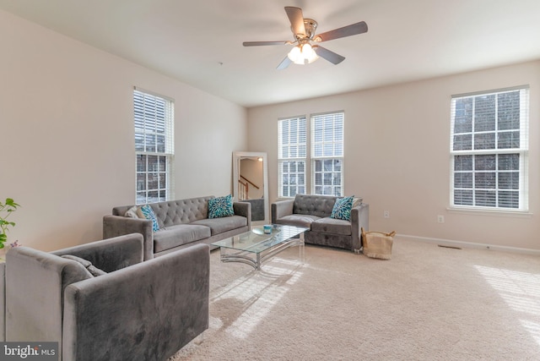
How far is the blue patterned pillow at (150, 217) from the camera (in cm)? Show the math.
Opposite edges: (143, 205), (159, 230)
Physical size ≈ 40.0 cm
Apparent size = √((159 - 143)² + (230 - 205)²) = 30 px
Focal length ≈ 260 px
Depth = focal length · physical size / apparent size = 260 · 40.0 / 30 = 346.7 cm
